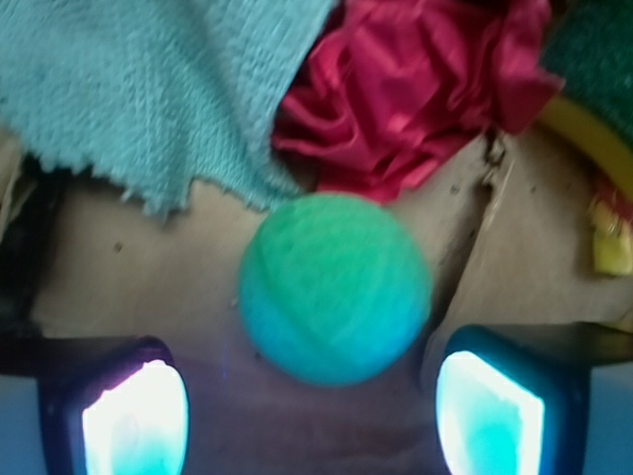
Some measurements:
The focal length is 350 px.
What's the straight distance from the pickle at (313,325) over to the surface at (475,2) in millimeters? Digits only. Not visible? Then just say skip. skip
